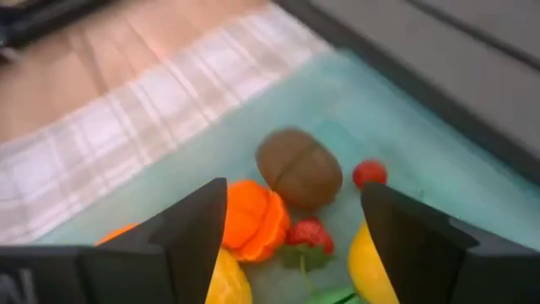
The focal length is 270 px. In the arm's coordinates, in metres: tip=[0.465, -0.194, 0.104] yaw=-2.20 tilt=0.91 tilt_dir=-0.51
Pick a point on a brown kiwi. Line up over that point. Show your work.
Brown kiwi: pixel (300, 169)
Where the gripper would land: (303, 244)
Gap right in the picture ≈ 0.002 m
Gap up in the picture ≈ 0.042 m
Picture right, in the arm's axes = (cos(yaw), sin(yaw)) = (cos(-2.20), sin(-2.20)) = (-0.589, -0.808)
Picture up, in the arm's axes = (-sin(yaw), cos(yaw)) = (0.808, -0.589)
Move = gap right × picture right + gap up × picture up = 0.002 × (-0.589, -0.808) + 0.042 × (0.808, -0.589) = (0.033, -0.026) m
Goal = tip + move = (0.465, -0.194) + (0.033, -0.026) = (0.498, -0.220) m
Length of the move = √(0.033² + (-0.026)²) = 0.042 m
Already lined up (within 0.02 m)? 0.042 ≥ 0.02, so no
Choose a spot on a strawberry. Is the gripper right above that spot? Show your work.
Strawberry: pixel (307, 234)
Where the gripper would land: (303, 244)
Gap right in the picture ≈ 0.003 m
Gap up in the picture ≈ 0.007 m
Picture right, in the arm's axes = (cos(yaw), sin(yaw)) = (cos(-2.20), sin(-2.20)) = (-0.589, -0.808)
Picture up, in the arm's axes = (-sin(yaw), cos(yaw)) = (0.808, -0.589)
Move = gap right × picture right + gap up × picture up = 0.003 × (-0.589, -0.808) + 0.007 × (0.808, -0.589) = (0.004, -0.007) m
Goal = tip + move = (0.465, -0.194) + (0.004, -0.007) = (0.469, -0.201) m
Length of the move = √(0.004² + (-0.007)²) = 0.008 m
Lined up (within 0.02 m)? 0.008 < 0.02, so yes
